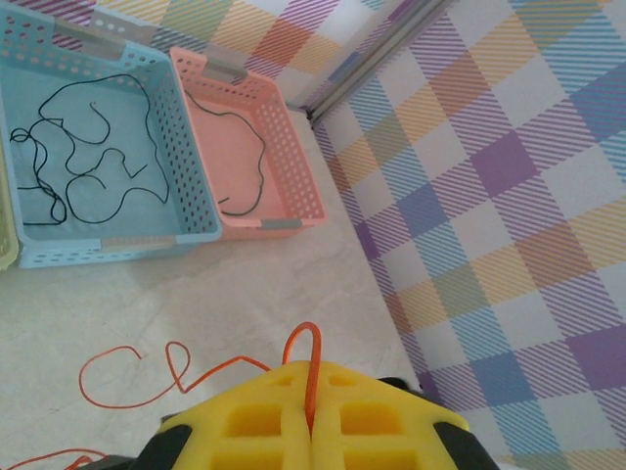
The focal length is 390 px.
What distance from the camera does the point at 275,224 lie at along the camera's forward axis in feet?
1.779

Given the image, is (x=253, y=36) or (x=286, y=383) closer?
(x=286, y=383)

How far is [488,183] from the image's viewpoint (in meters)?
0.695

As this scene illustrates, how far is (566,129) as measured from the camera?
0.606 m

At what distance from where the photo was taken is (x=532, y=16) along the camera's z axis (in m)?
0.627

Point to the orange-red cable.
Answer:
[313,375]

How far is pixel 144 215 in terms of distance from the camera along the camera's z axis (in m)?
0.503

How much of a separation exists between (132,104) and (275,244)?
304mm

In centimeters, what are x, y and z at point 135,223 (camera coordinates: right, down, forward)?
(-22.0, -1.6, 49.0)

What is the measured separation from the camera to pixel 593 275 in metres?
0.596

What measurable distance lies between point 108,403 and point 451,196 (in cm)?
64.9

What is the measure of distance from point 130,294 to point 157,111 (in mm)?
278

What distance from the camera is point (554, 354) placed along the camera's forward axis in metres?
0.641

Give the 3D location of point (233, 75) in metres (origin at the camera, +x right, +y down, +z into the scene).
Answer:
(-0.125, -0.270, 0.645)

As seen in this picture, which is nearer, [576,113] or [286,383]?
[286,383]

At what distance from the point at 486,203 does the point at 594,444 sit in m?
0.425

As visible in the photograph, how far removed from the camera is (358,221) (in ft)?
2.938

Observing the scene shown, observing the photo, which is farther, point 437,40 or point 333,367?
point 437,40
